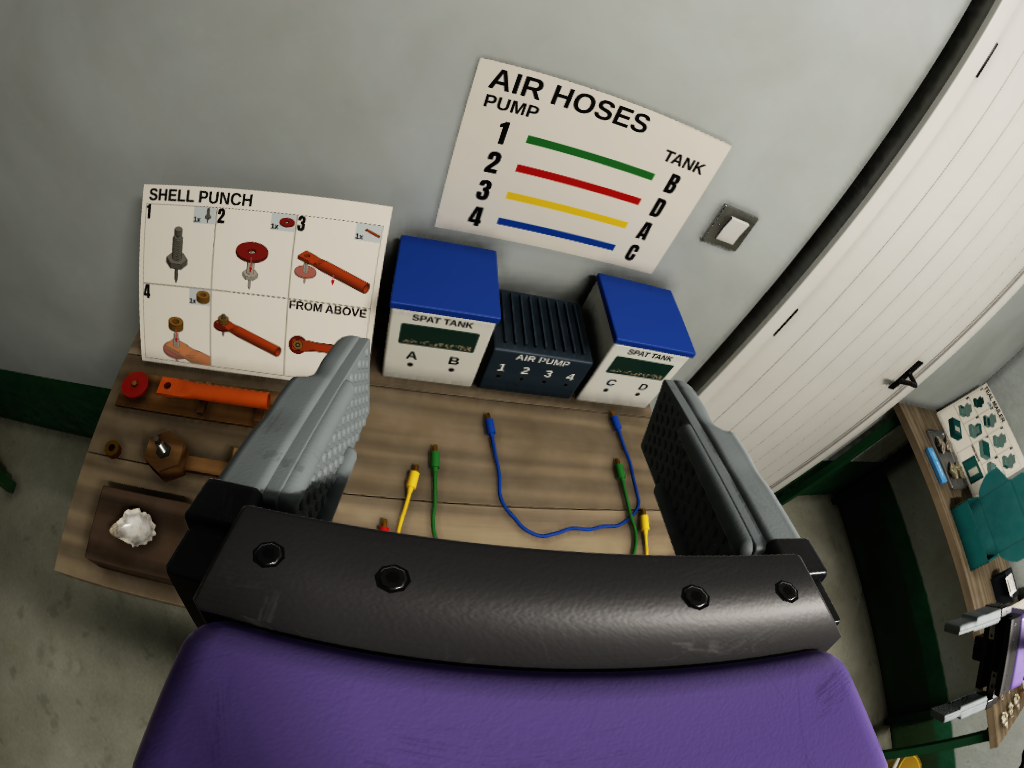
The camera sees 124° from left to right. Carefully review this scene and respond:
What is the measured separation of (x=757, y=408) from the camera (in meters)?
1.243

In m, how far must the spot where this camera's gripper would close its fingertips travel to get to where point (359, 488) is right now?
0.579

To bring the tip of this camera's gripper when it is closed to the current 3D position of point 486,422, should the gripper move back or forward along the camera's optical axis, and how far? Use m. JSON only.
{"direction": "forward", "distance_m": 0.635}

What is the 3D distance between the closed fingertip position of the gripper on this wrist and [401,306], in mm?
542

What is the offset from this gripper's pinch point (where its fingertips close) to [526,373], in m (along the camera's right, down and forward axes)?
(0.024, -0.022, 0.658)

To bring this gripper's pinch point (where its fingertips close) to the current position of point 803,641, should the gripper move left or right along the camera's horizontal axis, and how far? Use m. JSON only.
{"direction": "right", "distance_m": 0.043}

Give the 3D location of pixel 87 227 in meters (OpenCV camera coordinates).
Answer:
(-0.832, -0.307, 0.625)

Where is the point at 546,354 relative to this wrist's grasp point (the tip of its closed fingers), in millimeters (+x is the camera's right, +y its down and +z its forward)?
(56, -53, 628)

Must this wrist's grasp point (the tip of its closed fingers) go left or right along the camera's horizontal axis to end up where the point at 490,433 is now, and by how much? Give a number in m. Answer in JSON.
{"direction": "left", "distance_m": 0.036}

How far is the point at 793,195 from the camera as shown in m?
0.721

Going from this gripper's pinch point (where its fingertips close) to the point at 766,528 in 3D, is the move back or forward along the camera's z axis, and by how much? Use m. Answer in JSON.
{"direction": "back", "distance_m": 0.064}

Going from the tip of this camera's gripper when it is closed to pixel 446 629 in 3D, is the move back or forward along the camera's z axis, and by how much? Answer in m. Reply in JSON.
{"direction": "back", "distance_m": 0.101}

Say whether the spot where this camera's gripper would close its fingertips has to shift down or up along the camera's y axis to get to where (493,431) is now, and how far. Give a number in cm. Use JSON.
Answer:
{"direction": "down", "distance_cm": 7.5}

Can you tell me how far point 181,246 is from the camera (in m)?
0.595

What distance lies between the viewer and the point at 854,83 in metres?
0.524

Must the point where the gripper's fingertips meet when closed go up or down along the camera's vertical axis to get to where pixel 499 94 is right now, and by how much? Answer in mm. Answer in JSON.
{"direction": "up", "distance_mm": 409}

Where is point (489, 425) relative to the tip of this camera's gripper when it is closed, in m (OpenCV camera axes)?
(-0.038, 0.065, 0.630)

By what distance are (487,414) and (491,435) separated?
1.60 inches
